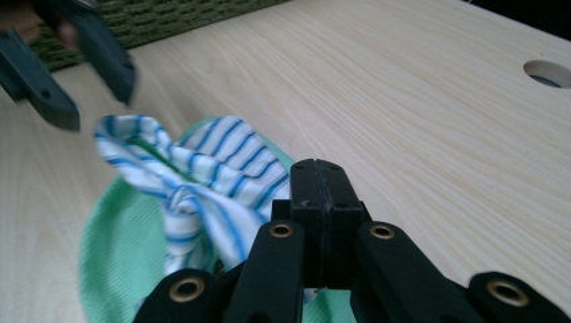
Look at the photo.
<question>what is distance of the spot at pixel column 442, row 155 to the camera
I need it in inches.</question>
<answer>approx. 8.9 in</answer>
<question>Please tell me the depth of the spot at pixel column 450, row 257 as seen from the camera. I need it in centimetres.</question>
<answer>approx. 17.7 cm</answer>
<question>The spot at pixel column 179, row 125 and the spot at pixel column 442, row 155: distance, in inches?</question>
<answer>approx. 8.4 in</answer>
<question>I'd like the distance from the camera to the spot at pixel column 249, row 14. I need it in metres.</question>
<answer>approx. 0.378 m</answer>
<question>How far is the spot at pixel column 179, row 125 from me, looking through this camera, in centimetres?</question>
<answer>approx. 24.8 cm</answer>
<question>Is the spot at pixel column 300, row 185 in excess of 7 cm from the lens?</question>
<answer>yes</answer>
